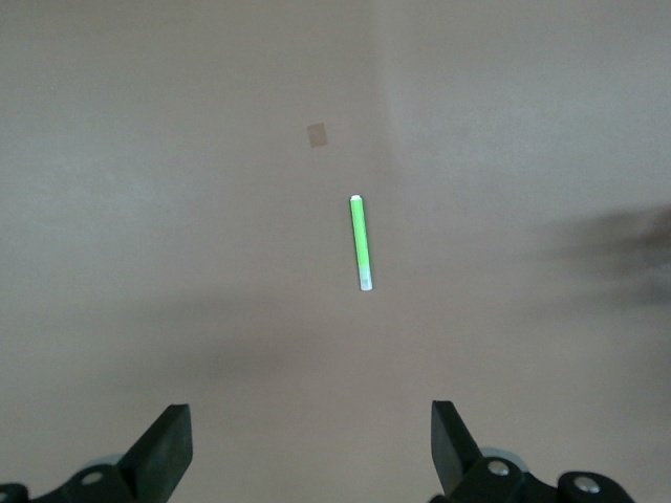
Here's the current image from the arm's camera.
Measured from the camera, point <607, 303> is 57.0 centimeters away.
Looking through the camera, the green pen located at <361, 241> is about 56.8 centimeters away.
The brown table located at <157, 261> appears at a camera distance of 58.0 centimeters.
